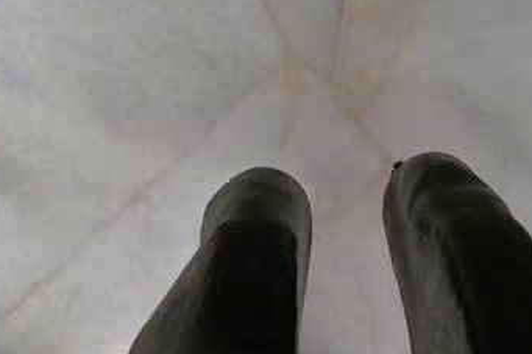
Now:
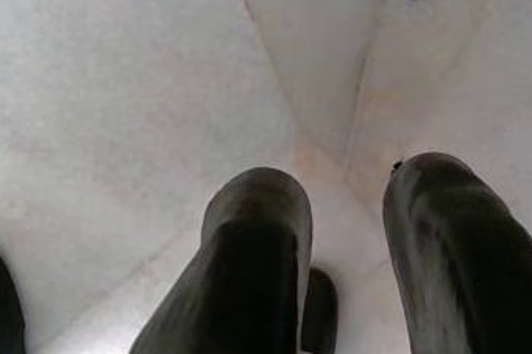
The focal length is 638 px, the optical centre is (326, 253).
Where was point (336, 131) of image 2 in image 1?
[323, 51]
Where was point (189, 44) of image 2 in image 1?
out of view
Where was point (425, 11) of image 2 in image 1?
out of view
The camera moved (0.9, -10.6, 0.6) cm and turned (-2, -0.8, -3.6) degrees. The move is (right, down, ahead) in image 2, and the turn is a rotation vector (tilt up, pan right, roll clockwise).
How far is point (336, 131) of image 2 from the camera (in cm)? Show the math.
In image 1: (323, 51)
Lens distortion: small
Corrected for the turn = (323, 51) rotated by (2, 0.8, 3.6) degrees = (345, 27)
Shift in y = 27 - 131 = -104 px
Pixels from centre = 27 - 253 = -226 px
Depth = (focal length * move down - pixels from centre * move ahead) / shift = (638 * (-10.6) - (-226) * 0.6) / (-104) = (-6762.8 - (-135.6)) / (-104) = -6627.2 / (-104) = 63.7 cm
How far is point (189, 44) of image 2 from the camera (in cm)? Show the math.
In image 1: out of view, so can't triangulate
Depth by eye ~ 62.2 cm
